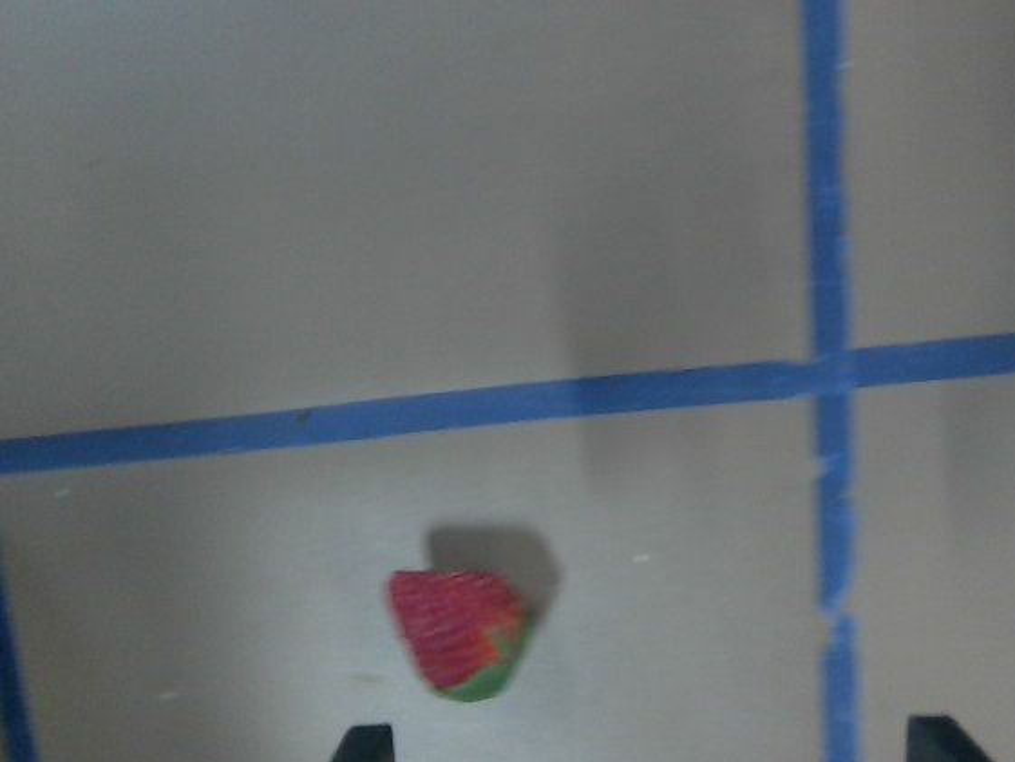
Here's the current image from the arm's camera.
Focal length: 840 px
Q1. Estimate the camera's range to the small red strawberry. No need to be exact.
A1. roughly 21 centimetres

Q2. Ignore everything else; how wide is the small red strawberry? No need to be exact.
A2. roughly 3 centimetres

